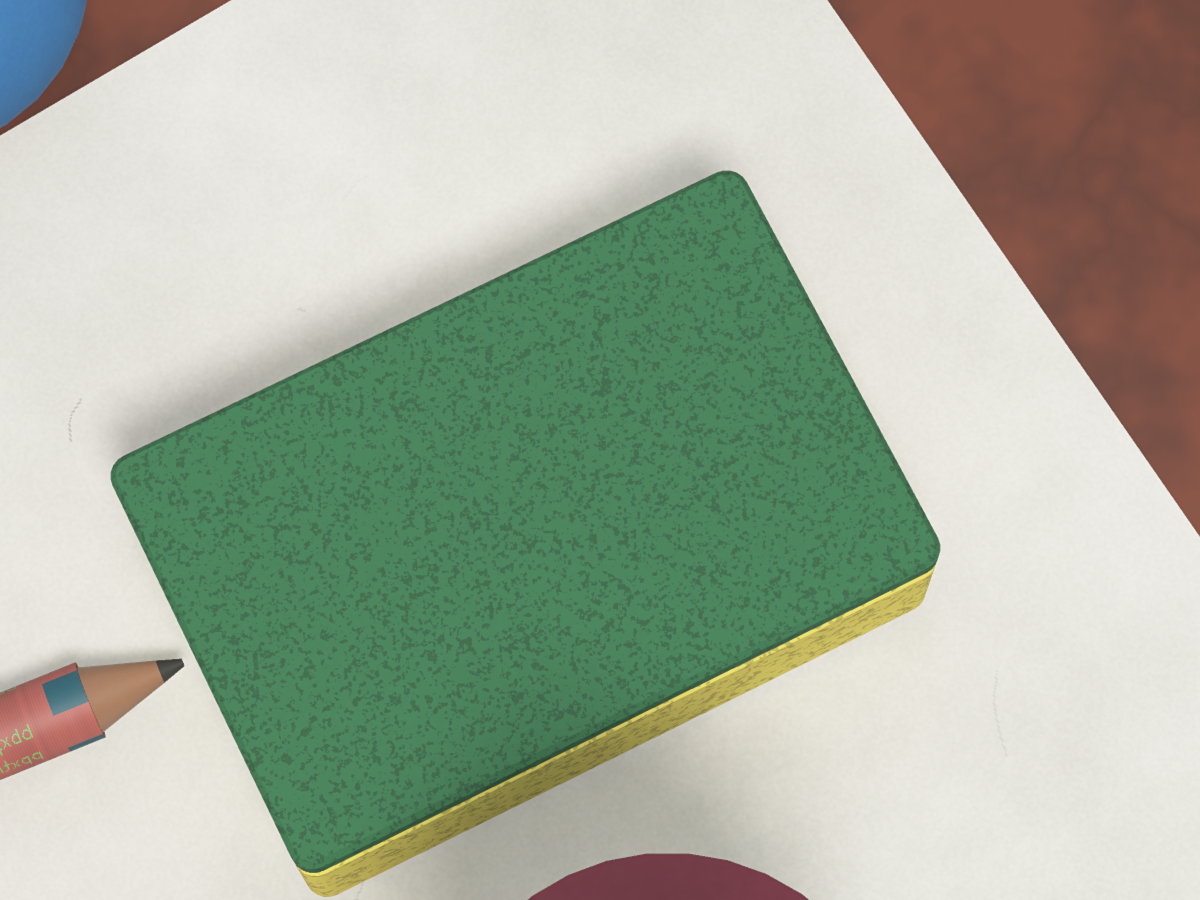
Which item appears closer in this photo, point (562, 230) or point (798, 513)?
point (798, 513)

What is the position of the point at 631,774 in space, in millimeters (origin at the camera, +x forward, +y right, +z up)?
(611, 5, -53)

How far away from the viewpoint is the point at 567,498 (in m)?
0.588

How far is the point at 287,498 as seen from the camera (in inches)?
23.18

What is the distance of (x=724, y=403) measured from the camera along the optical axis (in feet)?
1.943

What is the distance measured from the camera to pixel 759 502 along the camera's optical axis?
0.588 meters

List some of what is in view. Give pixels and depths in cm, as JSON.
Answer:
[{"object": "sponge", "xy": [527, 531], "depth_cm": 58.7}]

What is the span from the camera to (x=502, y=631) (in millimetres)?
583

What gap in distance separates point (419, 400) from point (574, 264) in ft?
0.109

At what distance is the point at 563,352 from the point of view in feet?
1.951

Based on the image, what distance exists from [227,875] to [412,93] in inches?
5.43

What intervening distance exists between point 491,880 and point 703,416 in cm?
8.4

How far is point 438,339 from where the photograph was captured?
1.953ft

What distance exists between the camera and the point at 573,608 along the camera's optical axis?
1.916 ft

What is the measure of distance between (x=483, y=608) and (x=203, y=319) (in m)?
0.083

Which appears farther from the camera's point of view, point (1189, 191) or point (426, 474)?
point (1189, 191)

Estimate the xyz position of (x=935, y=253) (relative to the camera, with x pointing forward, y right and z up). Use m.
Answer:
(0.633, 0.057, 0.033)

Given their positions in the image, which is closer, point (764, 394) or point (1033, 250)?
point (764, 394)
